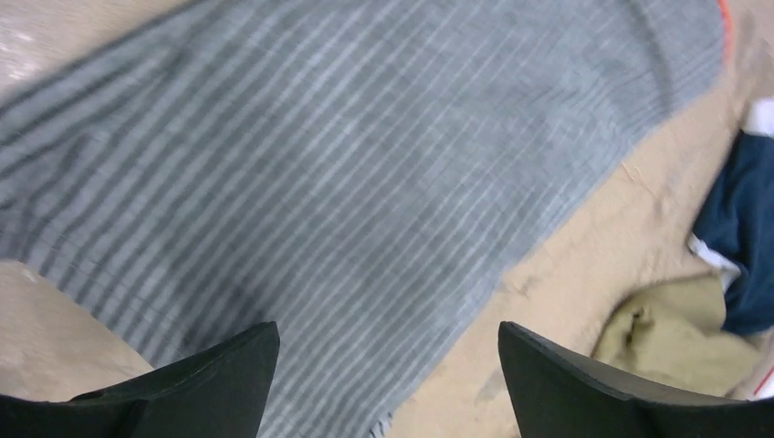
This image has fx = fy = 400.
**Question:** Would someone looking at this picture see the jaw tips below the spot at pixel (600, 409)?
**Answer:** No.

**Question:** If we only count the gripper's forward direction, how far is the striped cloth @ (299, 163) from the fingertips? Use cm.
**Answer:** 3.6 cm.

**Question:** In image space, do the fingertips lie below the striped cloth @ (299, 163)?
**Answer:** Yes.

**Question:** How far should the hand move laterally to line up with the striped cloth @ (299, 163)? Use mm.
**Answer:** Left: 31 mm.

